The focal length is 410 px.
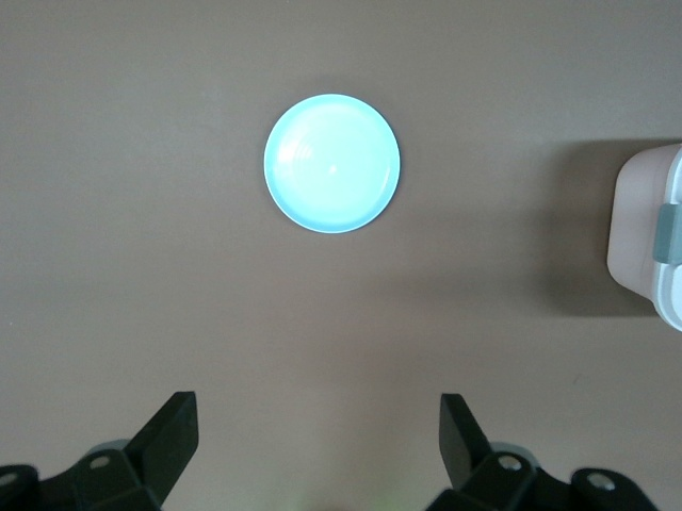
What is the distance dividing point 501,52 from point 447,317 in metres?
0.378

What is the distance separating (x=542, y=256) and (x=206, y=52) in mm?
555

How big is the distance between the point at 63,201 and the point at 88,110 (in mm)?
138

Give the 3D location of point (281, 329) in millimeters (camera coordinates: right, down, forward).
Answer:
(-96, 106, 633)

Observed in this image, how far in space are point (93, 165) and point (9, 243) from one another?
0.181 meters

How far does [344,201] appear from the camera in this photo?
0.586m

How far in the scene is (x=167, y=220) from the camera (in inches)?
23.67

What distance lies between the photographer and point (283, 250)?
23.93 inches

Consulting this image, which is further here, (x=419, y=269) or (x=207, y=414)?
(x=207, y=414)

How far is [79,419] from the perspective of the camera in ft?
2.194

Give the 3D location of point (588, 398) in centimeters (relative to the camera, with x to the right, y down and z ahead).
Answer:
(38.8, 22.0, 65.1)

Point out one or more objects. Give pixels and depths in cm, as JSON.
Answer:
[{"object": "empty light blue plate", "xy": [333, 163], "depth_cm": 57.6}]

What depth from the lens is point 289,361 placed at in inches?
25.31

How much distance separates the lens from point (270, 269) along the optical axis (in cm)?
61.4

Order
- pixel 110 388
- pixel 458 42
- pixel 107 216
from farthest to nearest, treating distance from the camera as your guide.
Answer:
pixel 110 388 → pixel 107 216 → pixel 458 42

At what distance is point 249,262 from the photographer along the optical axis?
0.612m

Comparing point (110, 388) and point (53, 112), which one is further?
point (110, 388)

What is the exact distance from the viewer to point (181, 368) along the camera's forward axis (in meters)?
0.648
